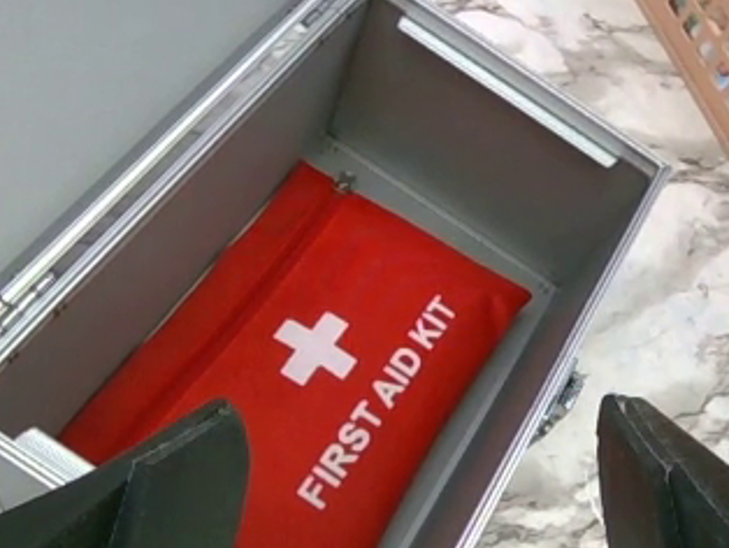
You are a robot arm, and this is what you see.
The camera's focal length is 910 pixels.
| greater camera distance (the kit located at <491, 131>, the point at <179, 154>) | The kit located at <491, 131> |
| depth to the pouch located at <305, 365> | 397mm |
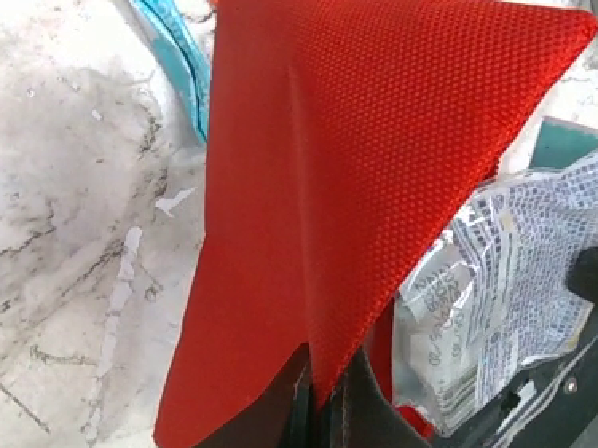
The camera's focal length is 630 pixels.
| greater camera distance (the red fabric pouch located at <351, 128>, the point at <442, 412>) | The point at <442, 412> |
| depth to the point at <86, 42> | 250mm |
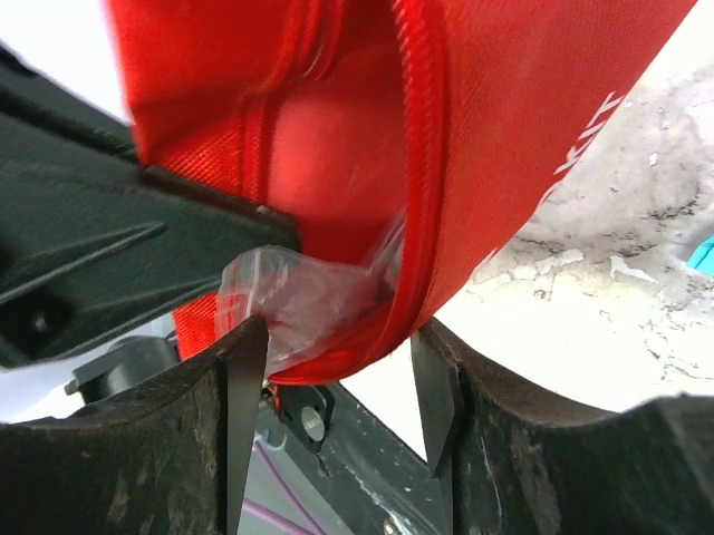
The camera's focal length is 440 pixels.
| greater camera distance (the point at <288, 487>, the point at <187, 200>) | The point at <288, 487> |
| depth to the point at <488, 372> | 93mm |
